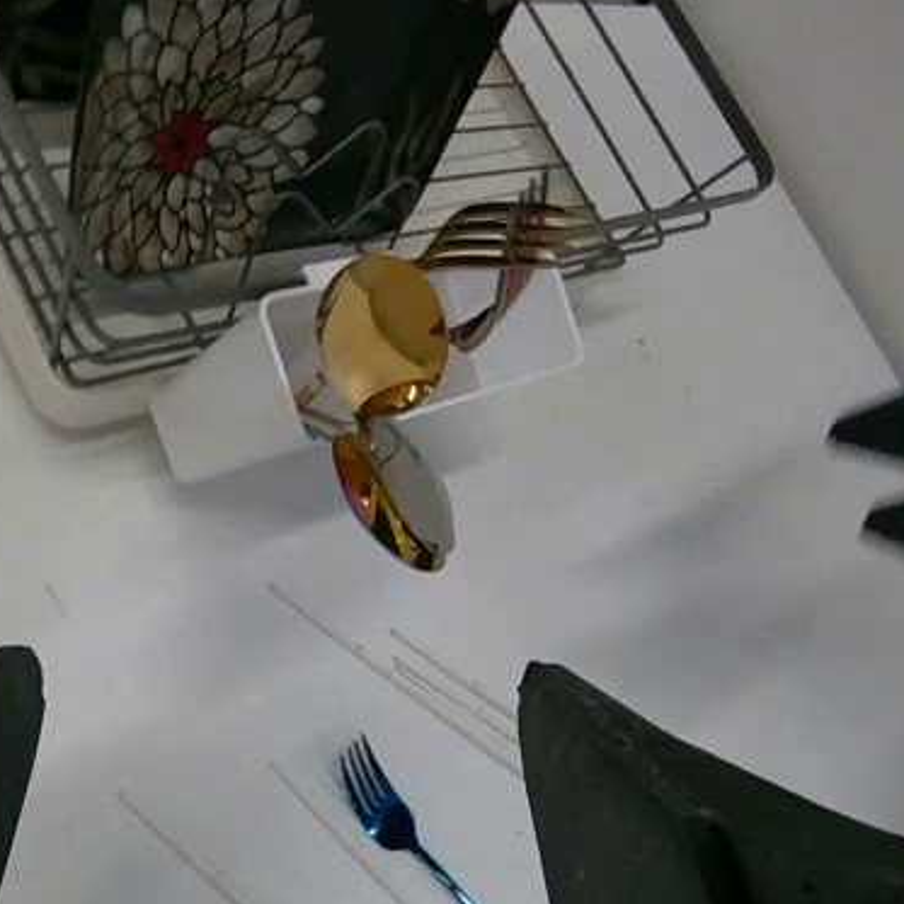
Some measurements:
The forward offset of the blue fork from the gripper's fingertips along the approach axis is 10.8cm.
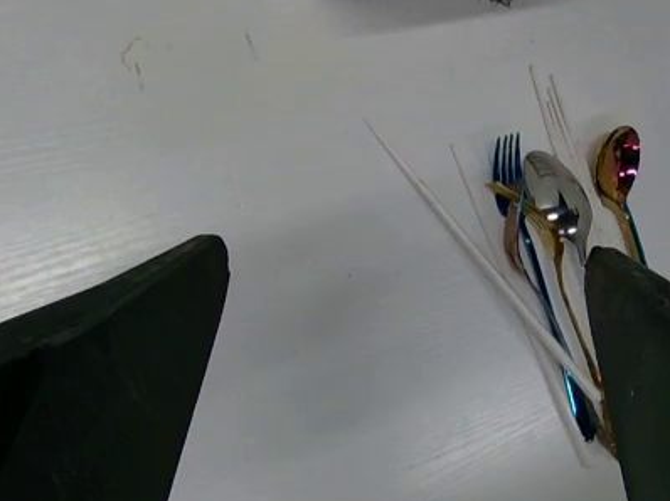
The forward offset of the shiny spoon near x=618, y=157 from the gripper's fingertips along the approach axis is 22.3cm.
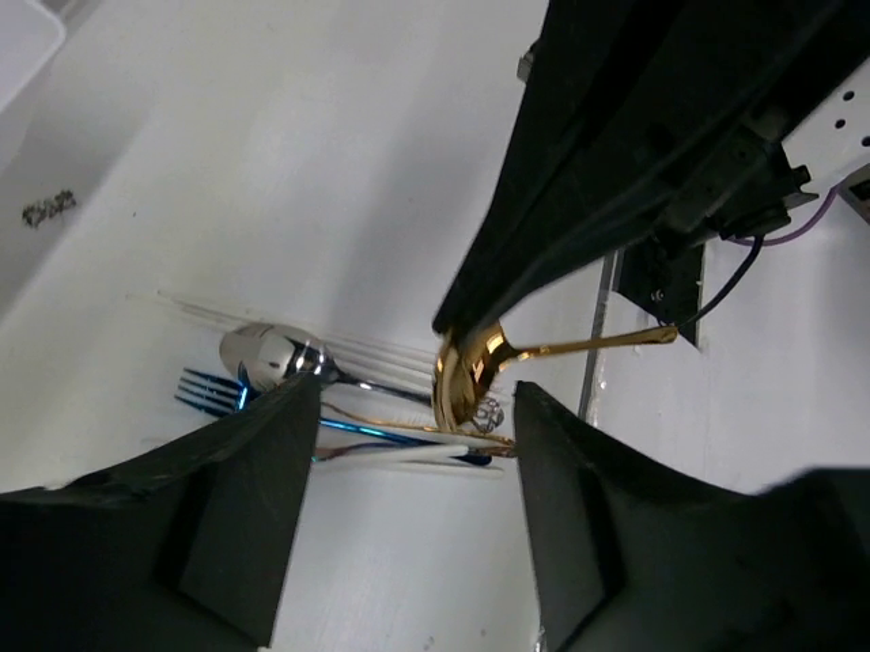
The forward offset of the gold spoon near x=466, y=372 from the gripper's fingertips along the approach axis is 1.3cm.
